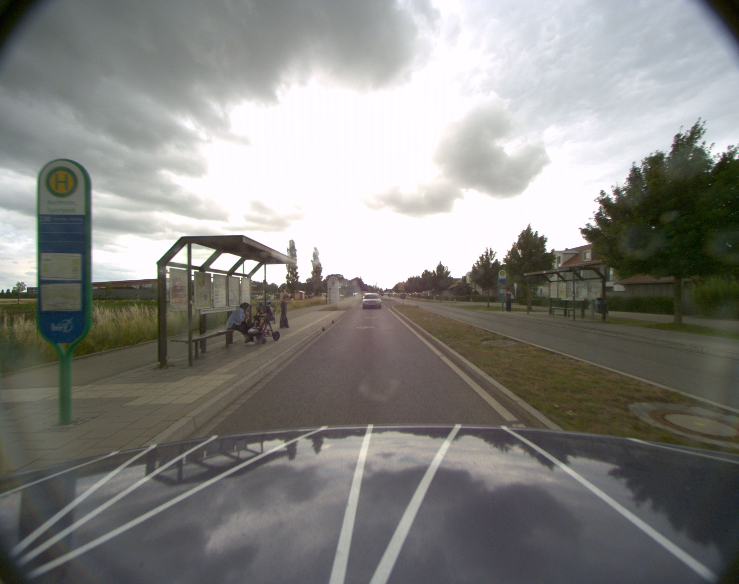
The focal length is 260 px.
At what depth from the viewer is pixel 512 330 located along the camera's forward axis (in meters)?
10.8

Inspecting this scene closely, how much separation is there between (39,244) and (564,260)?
190ft

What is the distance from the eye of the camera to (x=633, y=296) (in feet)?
64.1

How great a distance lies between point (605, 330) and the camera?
32.2ft

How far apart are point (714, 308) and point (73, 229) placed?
22.2m

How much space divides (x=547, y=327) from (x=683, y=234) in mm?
5296

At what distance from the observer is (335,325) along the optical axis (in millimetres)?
13124

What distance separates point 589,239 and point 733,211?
3475mm

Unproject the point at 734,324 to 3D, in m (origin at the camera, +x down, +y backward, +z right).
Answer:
(1.29, -11.34, 15.88)

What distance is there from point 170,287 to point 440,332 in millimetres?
8245

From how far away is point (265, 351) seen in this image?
702 centimetres

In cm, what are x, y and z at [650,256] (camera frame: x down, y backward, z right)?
(-130, -873, 939)

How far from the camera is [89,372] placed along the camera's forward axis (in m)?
5.56

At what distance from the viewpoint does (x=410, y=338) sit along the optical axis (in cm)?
892

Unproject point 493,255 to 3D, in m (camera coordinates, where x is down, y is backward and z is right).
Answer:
(-4.06, -27.16, 12.84)

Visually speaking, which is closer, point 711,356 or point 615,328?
point 711,356

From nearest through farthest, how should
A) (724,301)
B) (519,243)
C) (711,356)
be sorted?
(711,356), (724,301), (519,243)

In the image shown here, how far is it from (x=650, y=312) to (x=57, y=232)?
25.7 meters

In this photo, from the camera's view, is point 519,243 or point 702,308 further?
point 519,243

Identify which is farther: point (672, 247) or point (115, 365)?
point (672, 247)

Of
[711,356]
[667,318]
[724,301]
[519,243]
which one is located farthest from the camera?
[519,243]

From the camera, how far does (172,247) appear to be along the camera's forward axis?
5.04 m

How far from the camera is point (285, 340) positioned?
8.63m
